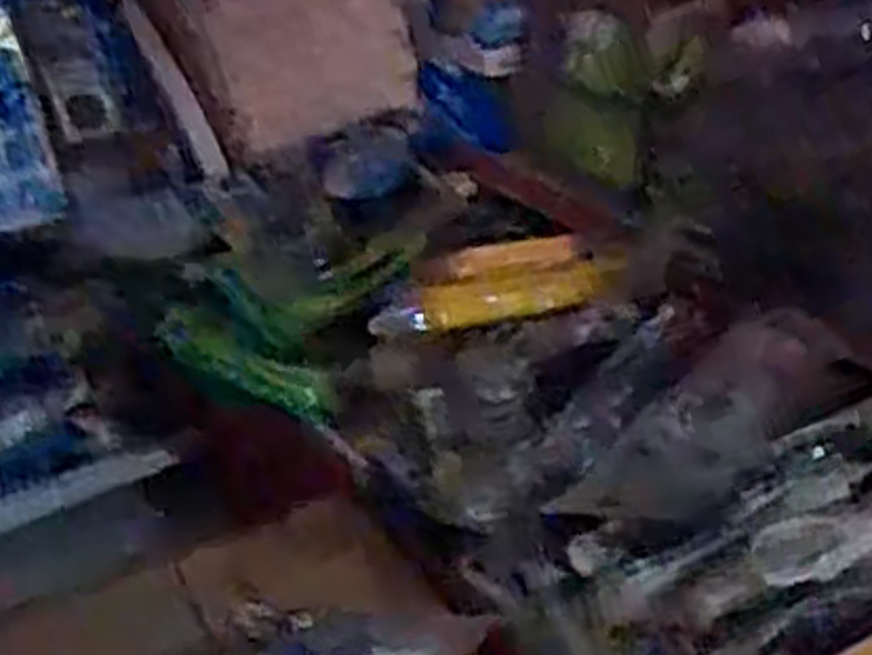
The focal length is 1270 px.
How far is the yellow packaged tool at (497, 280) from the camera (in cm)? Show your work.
Edges: (375, 314), (626, 266)
True size across the view ≈ 20.3 cm
Size in pixels = √((626 - 375)² + (314 - 266)²) = 256 px
Distance = focal length × true size / size in pixels = 1270 × 20.3 / 256 = 100.7 cm
